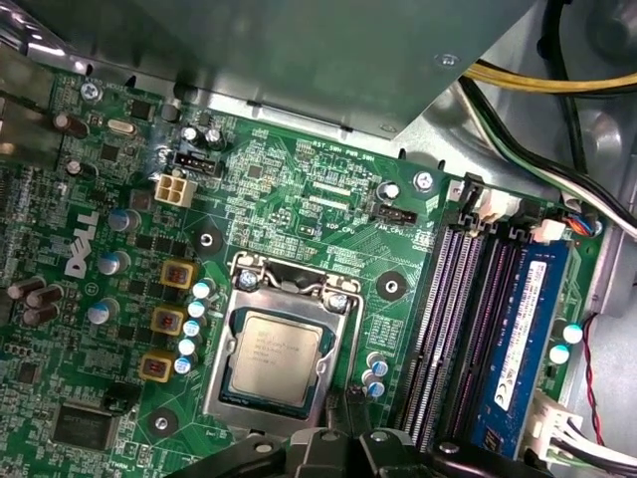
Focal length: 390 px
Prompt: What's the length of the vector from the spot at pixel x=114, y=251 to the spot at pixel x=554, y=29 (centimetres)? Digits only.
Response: 20.0

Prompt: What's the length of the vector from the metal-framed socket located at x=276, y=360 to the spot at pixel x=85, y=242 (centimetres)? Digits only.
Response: 8.6

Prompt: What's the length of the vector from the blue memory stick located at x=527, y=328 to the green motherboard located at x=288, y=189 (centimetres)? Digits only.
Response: 9.9

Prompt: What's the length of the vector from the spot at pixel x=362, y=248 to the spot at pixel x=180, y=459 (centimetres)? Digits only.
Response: 11.0

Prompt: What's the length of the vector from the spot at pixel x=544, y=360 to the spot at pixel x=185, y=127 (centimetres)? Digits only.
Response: 16.4

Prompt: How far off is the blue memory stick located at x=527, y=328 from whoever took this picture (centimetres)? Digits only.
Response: 13.6

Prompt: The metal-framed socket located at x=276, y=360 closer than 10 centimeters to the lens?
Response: no

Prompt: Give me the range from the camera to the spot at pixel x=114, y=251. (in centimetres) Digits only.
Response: 15.0

